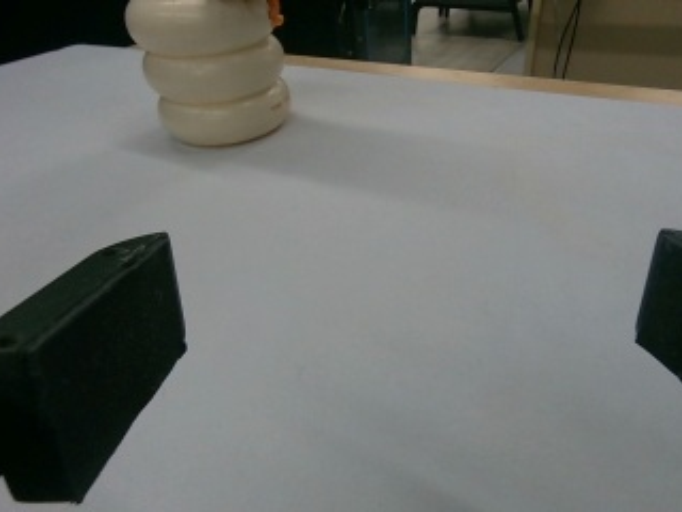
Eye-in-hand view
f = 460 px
Let me know how far beyond the cream holder near x=216, y=71 point x=22, y=150 sits along the viewing direction. Use mm.
approximately 69 millimeters
What depth would a depth sensor at the camera report for point x=516, y=429 in mm?
approximately 153 millimeters
How far is point x=625, y=365 from me, looking through this camera in mm?
approximately 166 millimeters
farther from camera: point x=346, y=24 or point x=150, y=442?
point x=346, y=24
Okay, point x=154, y=186 versus point x=333, y=77: which one's closer to the camera?
point x=154, y=186
Now find how far point x=516, y=429 is from the cream holder near x=216, y=71. Use mm.
approximately 290 millimeters
how far is it point x=625, y=365 to point x=346, y=24
Use mm.
approximately 1746 millimeters
Report the point-to-point distance between point x=22, y=150 and point x=333, y=77. Use mm.
approximately 279 millimeters
